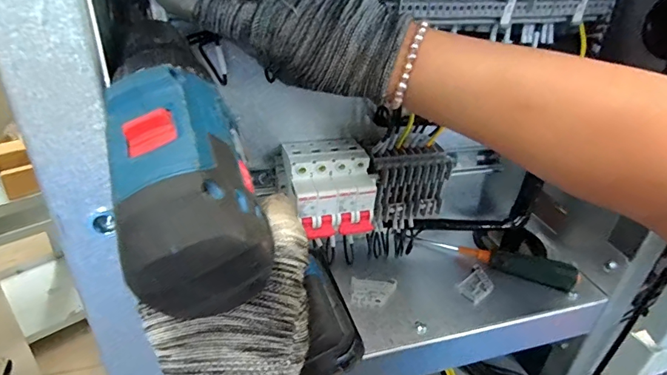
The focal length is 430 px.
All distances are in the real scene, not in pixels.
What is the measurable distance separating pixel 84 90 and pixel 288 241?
115 millimetres

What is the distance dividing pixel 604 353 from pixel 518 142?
46.5cm

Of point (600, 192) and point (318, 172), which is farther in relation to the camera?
point (318, 172)

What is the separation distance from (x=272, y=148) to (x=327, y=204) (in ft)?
0.255

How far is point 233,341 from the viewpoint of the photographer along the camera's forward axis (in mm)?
164

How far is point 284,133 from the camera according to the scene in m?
0.402

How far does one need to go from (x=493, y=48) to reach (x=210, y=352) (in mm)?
230

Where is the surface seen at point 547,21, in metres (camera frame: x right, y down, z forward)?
(0.187, -0.145, 0.371)

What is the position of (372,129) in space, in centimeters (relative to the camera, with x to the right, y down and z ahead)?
(3.8, -5.7, 41.8)

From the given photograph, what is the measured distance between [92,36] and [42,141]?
0.055 m

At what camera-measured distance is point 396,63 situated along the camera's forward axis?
0.885 feet

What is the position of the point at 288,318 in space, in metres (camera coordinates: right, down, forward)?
(-0.018, 0.053, 0.173)

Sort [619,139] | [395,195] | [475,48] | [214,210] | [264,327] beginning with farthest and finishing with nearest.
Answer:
[395,195], [475,48], [619,139], [264,327], [214,210]

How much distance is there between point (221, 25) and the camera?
0.819 ft

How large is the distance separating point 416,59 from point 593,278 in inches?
13.80

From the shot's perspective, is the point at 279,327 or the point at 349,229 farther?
the point at 349,229

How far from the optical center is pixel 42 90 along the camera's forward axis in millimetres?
186

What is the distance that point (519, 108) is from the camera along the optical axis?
246mm

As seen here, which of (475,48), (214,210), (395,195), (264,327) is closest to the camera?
(214,210)

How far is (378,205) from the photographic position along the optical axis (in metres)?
0.413

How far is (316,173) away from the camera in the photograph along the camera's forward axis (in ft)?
1.222

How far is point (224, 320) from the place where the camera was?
166 millimetres

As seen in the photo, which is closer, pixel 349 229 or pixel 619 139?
pixel 619 139
